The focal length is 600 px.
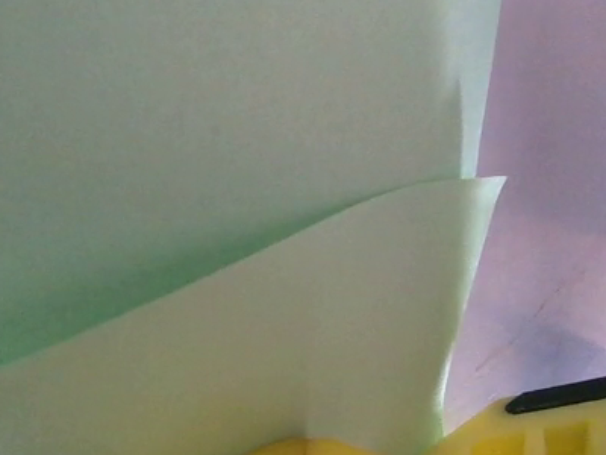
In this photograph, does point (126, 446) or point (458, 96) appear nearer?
point (126, 446)

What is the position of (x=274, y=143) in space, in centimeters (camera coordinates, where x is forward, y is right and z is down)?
(7.3, -0.3, -1.0)

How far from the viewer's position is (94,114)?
5.9cm

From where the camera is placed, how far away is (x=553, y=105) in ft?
0.375

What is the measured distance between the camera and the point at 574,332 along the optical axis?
151 mm

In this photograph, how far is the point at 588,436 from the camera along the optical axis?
0.100 metres

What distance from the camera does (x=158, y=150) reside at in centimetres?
6.4

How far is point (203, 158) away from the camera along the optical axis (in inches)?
2.67

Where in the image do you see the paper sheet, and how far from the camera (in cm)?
(158, 158), 6.4 cm

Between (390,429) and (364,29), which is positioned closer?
(364,29)

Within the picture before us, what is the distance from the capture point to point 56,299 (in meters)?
0.060

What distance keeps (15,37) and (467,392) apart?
105 millimetres

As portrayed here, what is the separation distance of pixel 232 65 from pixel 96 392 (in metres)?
0.039

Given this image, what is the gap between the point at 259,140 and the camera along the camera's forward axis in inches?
2.84

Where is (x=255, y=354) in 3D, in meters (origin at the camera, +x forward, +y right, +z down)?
(0.079, -0.006, 0.017)

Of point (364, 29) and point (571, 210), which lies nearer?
point (364, 29)

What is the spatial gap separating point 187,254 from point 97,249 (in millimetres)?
11

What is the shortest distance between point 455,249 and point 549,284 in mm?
45
